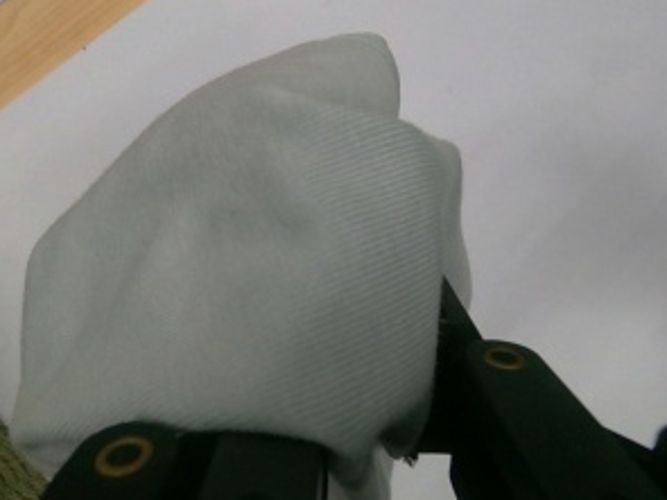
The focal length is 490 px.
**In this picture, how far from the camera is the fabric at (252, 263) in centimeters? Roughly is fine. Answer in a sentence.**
Its depth is about 7 centimeters.

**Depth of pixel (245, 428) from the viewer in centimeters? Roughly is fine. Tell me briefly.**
6 centimeters.

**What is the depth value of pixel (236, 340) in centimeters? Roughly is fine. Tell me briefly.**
Looks like 7 centimeters.

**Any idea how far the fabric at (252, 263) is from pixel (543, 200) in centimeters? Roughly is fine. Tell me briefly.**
Roughly 35 centimeters.

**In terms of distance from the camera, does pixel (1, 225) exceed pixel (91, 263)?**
yes

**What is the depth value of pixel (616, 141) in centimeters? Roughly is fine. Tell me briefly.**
Roughly 39 centimeters from the viewpoint.

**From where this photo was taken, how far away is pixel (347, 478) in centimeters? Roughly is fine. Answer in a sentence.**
It's 7 centimeters away.

